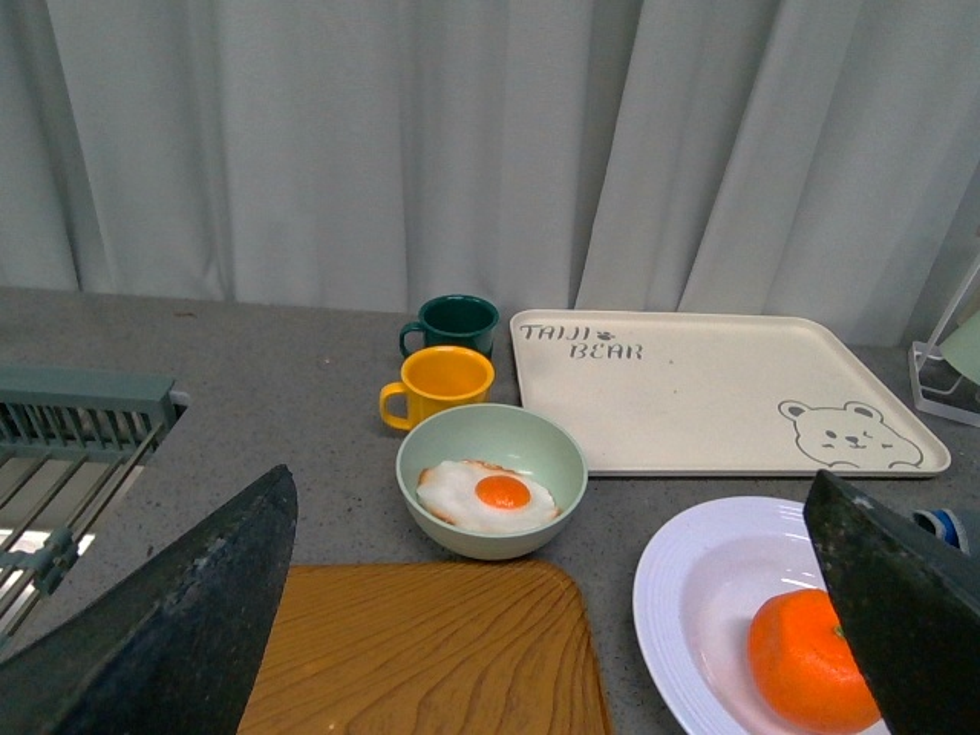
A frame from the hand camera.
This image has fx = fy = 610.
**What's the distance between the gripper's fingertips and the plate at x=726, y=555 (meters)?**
0.37

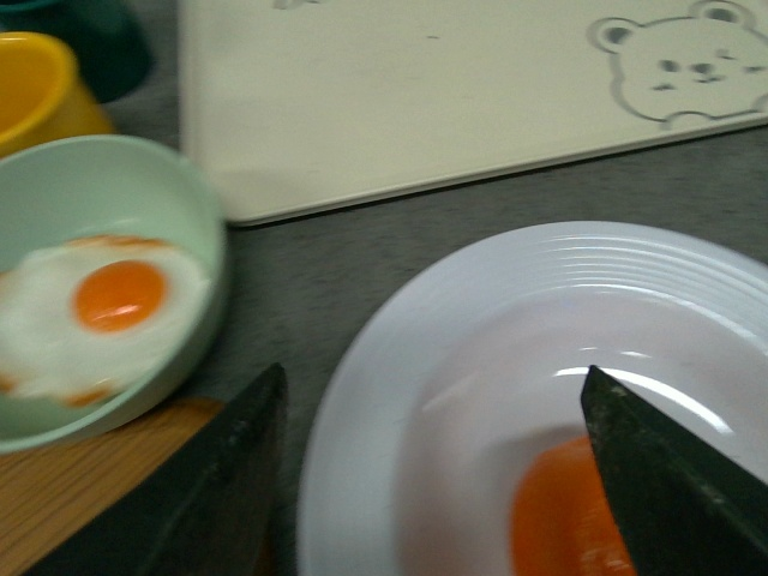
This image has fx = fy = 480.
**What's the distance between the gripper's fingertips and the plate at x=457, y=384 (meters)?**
0.09

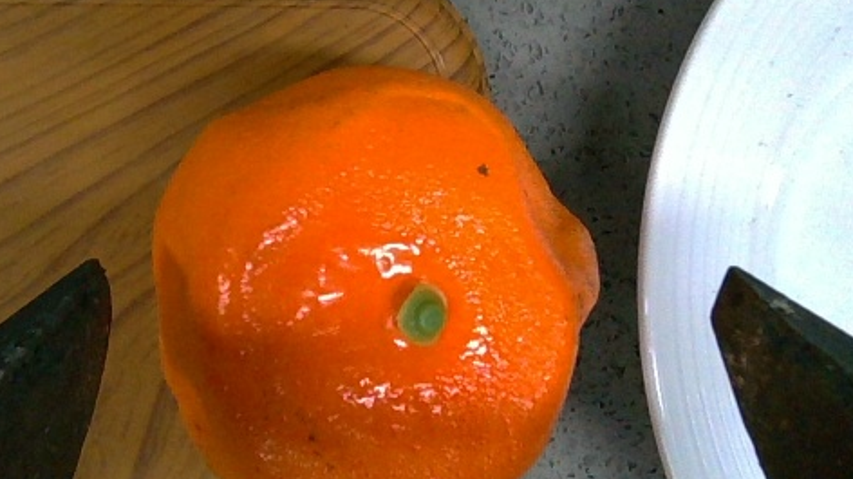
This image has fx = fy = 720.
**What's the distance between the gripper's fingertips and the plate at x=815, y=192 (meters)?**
0.14

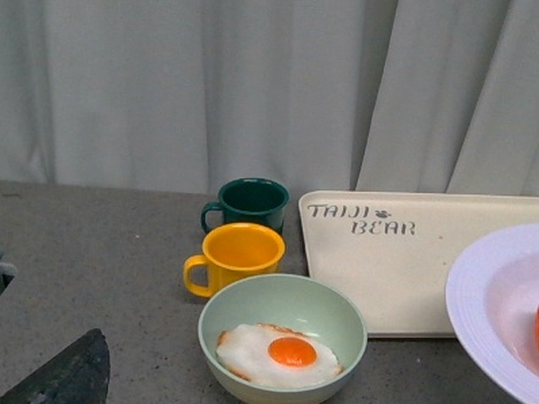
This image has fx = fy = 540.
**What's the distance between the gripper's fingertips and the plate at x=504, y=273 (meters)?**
0.37

